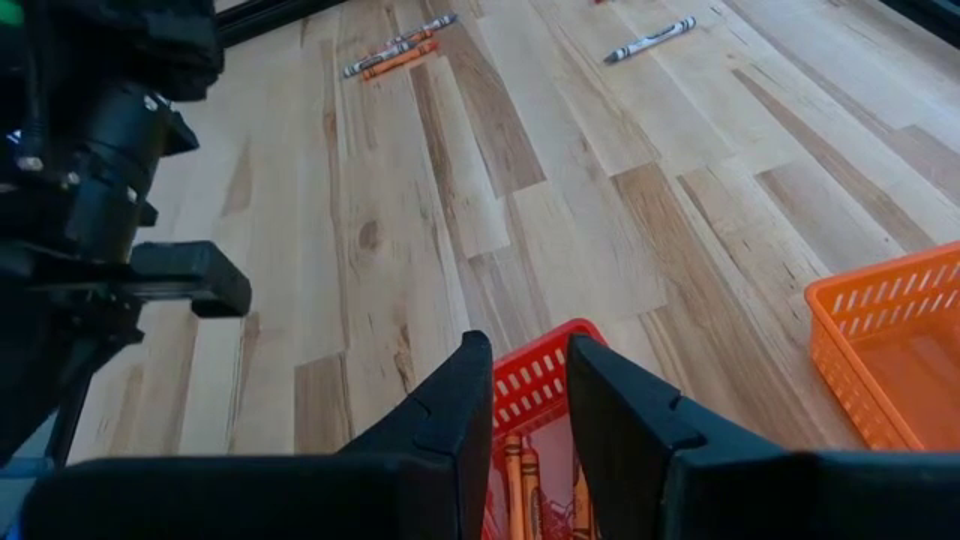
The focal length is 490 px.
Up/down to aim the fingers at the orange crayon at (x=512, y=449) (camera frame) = Down
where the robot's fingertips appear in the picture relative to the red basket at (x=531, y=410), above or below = Above
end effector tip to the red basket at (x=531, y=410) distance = 0.178 m
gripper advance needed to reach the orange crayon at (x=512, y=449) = 0.123 m
